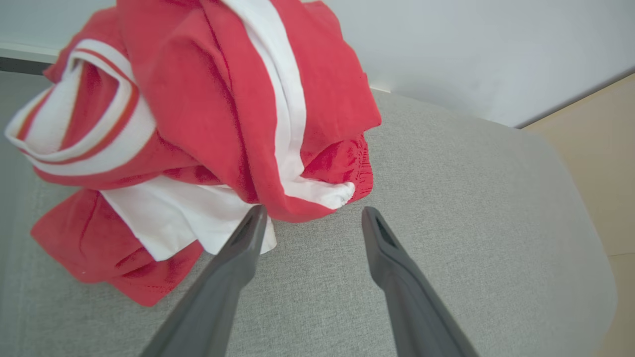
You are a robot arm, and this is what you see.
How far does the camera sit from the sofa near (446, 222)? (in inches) 10.3
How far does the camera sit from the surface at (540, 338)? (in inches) 9.9
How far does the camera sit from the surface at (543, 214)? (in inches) 13.1
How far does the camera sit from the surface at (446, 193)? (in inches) 11.1
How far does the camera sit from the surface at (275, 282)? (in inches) 7.2
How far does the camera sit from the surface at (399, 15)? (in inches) 16.4
